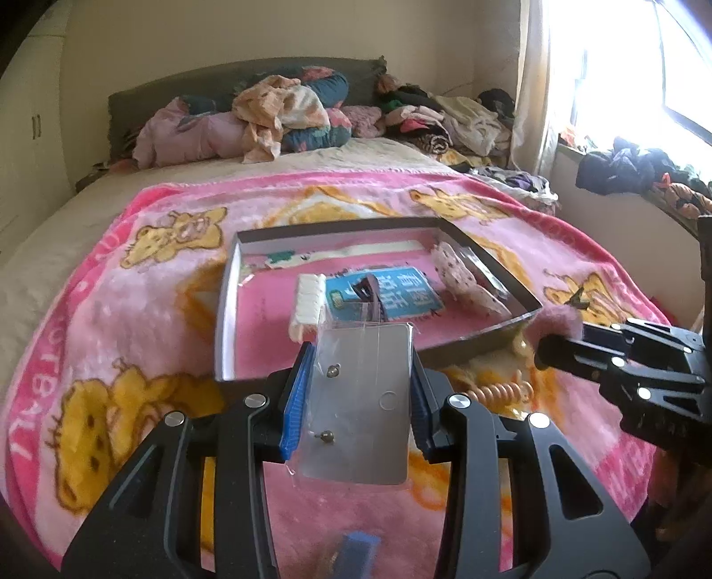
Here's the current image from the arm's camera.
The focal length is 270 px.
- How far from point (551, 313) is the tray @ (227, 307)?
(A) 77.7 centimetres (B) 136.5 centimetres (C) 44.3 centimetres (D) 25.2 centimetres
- D
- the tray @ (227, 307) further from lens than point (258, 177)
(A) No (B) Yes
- A
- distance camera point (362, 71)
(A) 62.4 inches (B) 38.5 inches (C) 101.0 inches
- A
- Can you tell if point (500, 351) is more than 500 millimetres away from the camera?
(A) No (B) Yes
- A
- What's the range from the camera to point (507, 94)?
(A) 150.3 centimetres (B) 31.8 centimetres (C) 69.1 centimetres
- A
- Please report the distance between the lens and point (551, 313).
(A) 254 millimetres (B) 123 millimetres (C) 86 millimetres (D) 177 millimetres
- B
